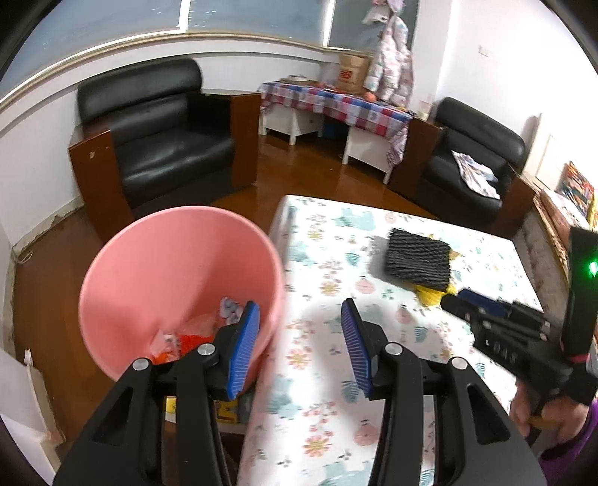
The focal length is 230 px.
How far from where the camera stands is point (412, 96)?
1421mm

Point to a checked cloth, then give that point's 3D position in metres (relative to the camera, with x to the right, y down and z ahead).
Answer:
(336, 105), at (0.263, -1.001, 1.400)

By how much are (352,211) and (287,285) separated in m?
0.175

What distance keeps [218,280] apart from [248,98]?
36.61 inches

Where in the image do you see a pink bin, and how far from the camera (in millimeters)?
(176,269), 307 millimeters

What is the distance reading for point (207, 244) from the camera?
298 mm

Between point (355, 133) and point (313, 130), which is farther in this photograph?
point (313, 130)

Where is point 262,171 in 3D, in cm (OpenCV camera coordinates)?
(-24.9, -49.8, 146.4)

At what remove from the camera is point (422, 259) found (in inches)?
10.84

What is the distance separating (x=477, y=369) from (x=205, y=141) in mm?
1173

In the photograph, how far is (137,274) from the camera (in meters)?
0.256

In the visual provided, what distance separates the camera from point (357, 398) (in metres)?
0.171

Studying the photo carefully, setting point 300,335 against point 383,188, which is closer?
point 300,335

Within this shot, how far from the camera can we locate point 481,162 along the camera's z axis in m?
1.213

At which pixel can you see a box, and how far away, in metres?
(228, 409), 0.296 metres

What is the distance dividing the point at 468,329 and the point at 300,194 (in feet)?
3.868

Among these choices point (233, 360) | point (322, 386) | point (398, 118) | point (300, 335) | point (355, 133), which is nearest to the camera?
point (233, 360)

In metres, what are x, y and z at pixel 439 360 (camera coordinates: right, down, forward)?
(0.156, 0.129, 0.200)

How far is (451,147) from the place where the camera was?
1.325 metres

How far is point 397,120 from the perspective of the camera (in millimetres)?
1213
